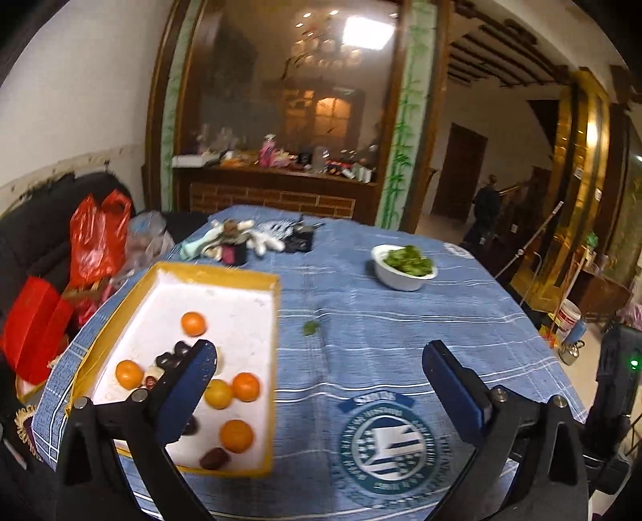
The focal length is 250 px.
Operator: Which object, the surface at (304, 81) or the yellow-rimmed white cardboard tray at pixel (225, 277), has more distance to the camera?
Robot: The surface at (304, 81).
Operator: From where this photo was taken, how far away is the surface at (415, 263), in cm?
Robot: 50.4cm.
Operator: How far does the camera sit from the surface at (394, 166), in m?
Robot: 1.371m.
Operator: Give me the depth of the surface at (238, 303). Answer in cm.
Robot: 38.7cm.
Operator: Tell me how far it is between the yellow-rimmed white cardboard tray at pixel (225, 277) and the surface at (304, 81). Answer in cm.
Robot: 134.2cm.
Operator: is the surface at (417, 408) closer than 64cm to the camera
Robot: Yes.
